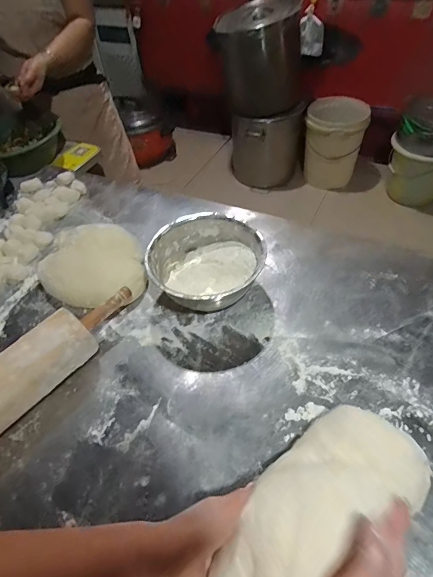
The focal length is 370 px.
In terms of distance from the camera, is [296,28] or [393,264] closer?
[393,264]

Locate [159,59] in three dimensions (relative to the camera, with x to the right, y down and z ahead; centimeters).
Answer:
(-23.3, -93.1, 149.2)

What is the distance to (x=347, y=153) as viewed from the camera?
1536mm

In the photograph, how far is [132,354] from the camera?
55.0 cm

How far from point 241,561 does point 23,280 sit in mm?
545

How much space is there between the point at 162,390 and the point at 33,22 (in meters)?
0.77

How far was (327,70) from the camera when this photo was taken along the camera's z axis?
55.37 inches

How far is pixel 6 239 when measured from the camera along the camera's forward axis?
0.67m

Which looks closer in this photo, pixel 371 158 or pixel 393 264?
pixel 393 264

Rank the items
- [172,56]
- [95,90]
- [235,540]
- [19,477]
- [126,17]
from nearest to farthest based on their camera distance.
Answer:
[235,540] → [19,477] → [95,90] → [126,17] → [172,56]

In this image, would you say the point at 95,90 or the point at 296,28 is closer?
the point at 95,90

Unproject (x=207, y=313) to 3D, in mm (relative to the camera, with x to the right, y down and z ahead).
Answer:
(-14, 41, 590)

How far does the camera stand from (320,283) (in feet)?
2.00

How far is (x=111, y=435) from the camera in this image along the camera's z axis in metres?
0.48

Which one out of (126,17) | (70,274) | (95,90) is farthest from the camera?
(126,17)

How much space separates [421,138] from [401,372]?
1.19 metres

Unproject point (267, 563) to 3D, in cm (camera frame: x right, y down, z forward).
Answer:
(4.0, 21.7, 28.9)

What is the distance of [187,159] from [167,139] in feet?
0.50

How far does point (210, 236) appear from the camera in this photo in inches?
25.09

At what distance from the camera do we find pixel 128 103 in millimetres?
1665

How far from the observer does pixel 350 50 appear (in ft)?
4.35

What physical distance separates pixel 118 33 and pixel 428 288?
1.46 metres

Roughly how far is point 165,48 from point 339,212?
0.99 meters
